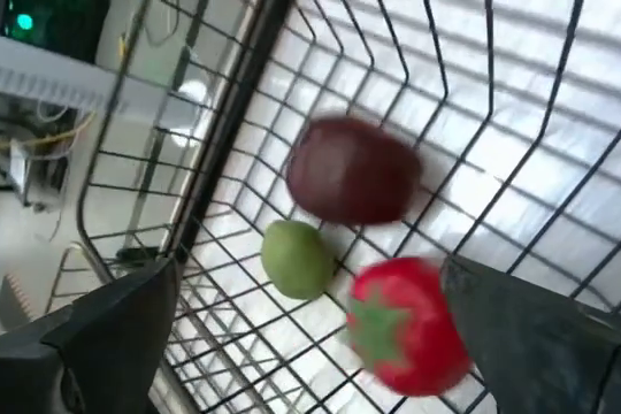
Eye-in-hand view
- the red tomato approach depth from the gripper tips: 4.6 cm
